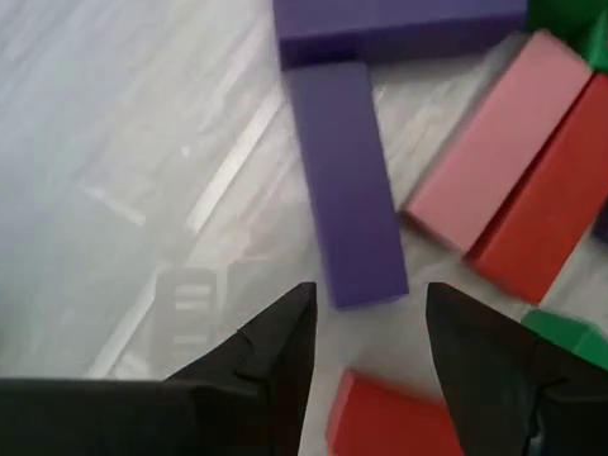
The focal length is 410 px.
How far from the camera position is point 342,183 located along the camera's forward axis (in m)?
0.125

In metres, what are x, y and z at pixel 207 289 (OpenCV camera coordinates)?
(-0.032, 0.020, 0.138)

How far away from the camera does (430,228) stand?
12.6 centimetres

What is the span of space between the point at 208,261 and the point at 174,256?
1.1cm

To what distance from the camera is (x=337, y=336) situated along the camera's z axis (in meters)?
0.139

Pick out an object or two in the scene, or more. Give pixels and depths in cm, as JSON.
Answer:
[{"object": "purple block", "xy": [347, 177], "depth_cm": 12.5}, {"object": "red block", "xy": [388, 412], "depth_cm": 12.1}]

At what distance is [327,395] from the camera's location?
13.8 centimetres

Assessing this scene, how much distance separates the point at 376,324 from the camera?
13.9 centimetres

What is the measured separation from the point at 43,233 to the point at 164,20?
8.1cm

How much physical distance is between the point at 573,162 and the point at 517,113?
0.079 feet

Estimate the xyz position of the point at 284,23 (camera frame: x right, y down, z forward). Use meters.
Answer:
(-0.006, -0.060, 0.120)

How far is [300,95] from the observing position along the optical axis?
0.126m

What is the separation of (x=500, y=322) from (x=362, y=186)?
60 mm

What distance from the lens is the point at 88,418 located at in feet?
0.120

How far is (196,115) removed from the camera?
0.139 m
